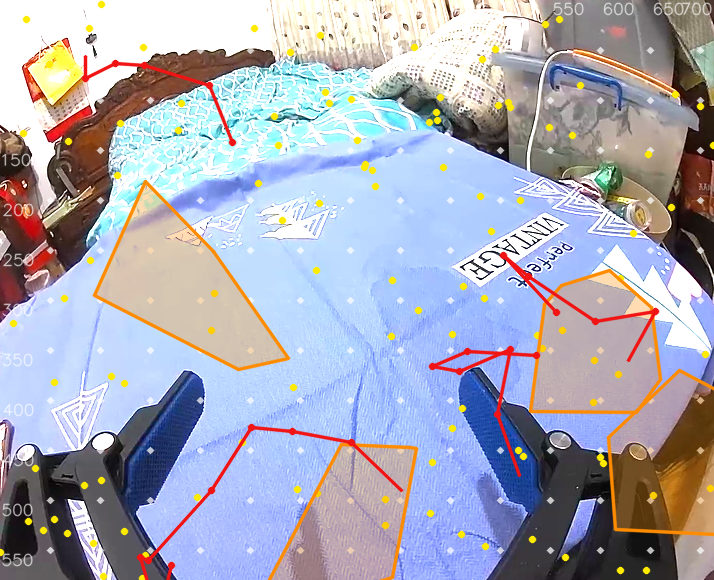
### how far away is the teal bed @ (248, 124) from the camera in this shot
102.7 cm

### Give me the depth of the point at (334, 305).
27.4 cm

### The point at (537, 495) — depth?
5.6 cm

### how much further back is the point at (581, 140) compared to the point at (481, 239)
15.6 cm

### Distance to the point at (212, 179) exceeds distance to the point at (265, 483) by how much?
34.6 cm

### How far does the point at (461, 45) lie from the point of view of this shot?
62.8 cm

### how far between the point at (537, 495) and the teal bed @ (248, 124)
125.3 cm

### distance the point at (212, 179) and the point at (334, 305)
39.8 cm

